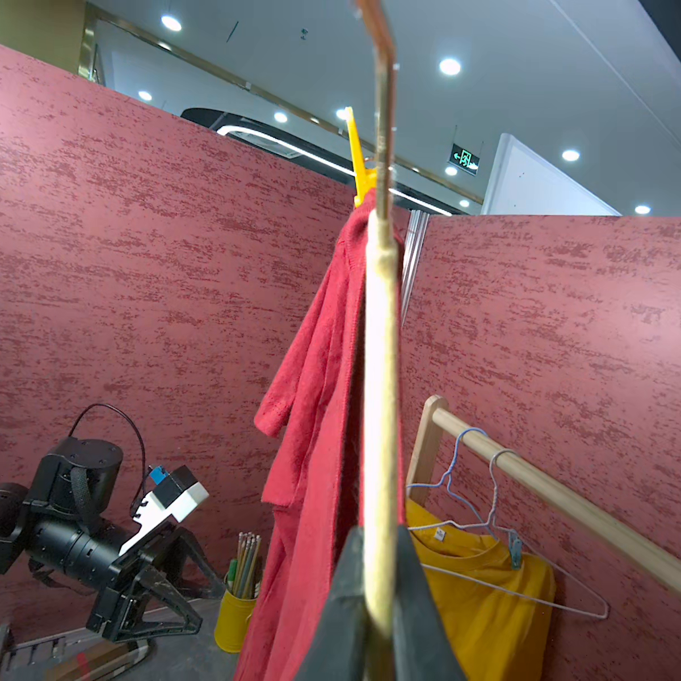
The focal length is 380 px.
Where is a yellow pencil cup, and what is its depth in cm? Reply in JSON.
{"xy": [235, 611], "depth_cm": 76.8}
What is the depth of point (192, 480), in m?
0.415
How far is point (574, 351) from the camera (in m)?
0.642
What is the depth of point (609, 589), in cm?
56.6
